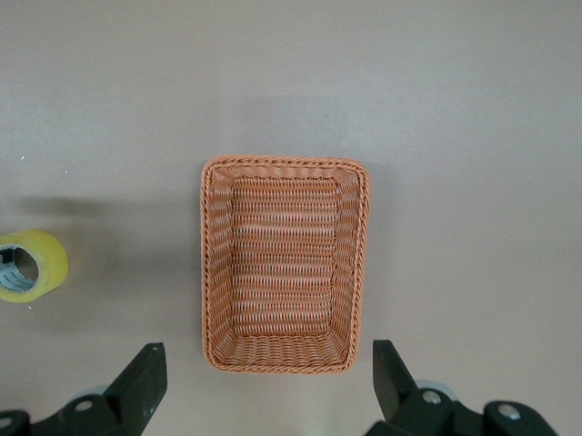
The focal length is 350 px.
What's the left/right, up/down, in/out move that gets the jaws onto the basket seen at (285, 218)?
3mm to the right / 13mm up / 416mm forward
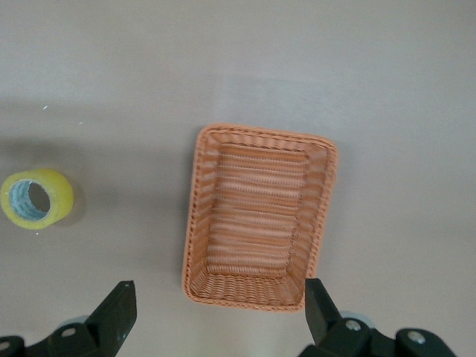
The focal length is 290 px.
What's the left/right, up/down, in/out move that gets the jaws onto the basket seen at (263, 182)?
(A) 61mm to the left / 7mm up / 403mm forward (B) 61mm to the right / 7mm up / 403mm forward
B
